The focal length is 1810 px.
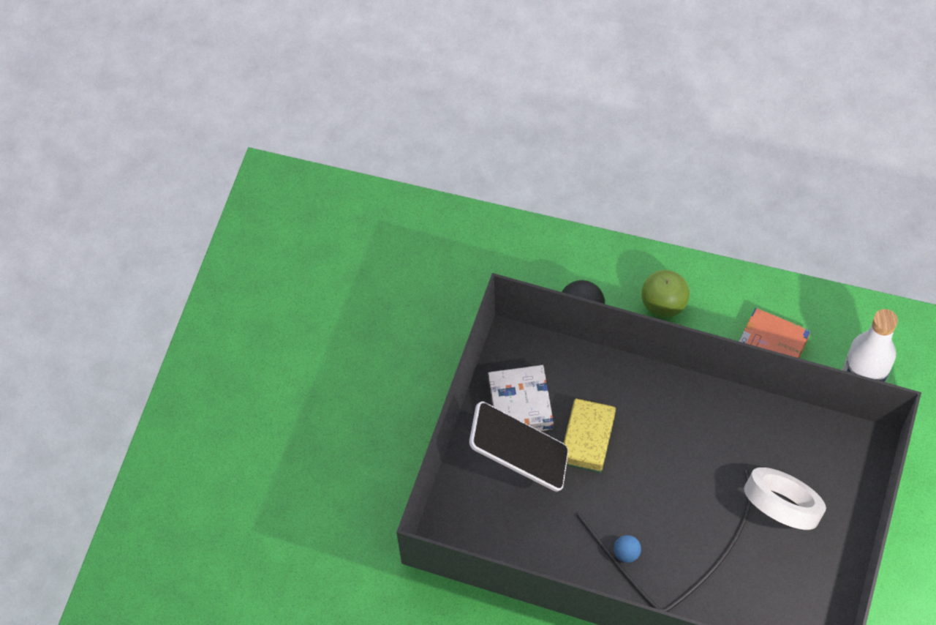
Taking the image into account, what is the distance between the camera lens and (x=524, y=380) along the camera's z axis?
2.520m

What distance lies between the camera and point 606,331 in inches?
99.67

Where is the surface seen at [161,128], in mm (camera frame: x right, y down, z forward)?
(-592, -356, 3494)

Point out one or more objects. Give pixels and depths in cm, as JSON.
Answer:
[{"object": "ball", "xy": [627, 549], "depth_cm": 239.4}]

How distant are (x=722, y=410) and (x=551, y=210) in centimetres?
94.6

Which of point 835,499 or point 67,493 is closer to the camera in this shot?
point 835,499

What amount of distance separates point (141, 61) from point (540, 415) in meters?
1.455

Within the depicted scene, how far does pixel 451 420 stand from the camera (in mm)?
2483

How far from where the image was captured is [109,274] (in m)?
3.348

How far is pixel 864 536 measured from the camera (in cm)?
243.2

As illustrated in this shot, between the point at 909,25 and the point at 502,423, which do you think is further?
the point at 909,25

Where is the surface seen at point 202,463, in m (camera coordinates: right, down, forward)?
(-0.369, 0.210, 2.508)

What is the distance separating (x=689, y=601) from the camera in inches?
94.30

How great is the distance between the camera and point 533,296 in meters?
2.513

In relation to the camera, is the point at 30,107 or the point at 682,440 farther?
the point at 30,107

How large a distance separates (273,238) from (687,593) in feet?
2.627

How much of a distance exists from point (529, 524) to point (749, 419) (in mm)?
345

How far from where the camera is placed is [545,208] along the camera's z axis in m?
3.390
